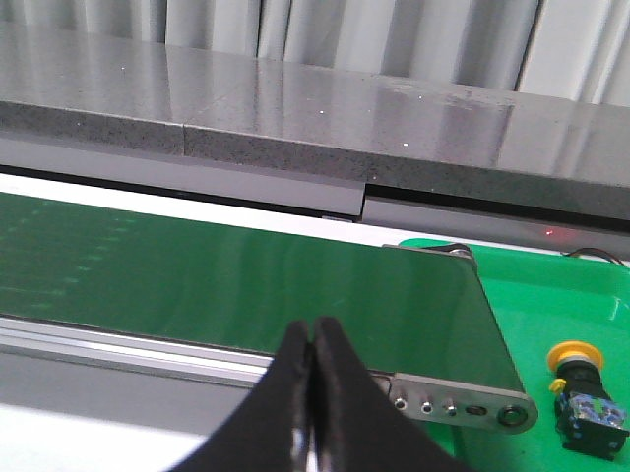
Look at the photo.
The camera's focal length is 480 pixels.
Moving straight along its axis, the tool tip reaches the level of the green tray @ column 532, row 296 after 34cm.
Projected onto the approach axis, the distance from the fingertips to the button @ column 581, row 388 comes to 18cm.
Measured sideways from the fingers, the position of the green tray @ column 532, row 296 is 22cm to the right.
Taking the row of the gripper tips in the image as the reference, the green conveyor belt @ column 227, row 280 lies above it.
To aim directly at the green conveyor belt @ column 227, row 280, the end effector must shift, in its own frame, down.
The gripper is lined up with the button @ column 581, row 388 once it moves 18cm to the right and 15cm down.
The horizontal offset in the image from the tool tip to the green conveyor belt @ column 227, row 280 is 6cm to the left.
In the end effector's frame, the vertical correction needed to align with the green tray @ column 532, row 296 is 17cm down.
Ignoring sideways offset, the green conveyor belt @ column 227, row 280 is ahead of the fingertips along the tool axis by 20cm.
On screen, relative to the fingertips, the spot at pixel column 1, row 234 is higher.
